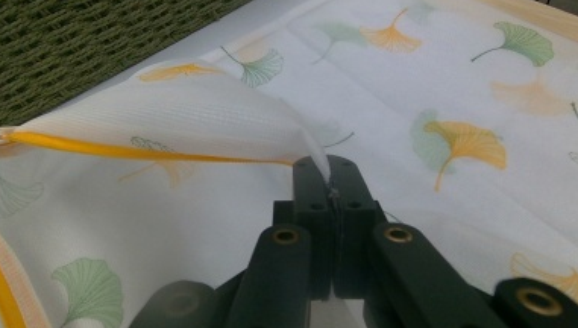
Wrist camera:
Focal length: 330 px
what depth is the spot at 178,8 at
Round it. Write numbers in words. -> twelve inches
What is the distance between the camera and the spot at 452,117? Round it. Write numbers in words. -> nine inches
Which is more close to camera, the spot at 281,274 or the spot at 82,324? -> the spot at 281,274
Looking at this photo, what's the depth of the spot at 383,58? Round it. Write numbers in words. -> eleven inches
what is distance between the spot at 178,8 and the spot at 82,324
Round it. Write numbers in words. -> ten inches
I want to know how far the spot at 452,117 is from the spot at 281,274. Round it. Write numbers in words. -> nine inches
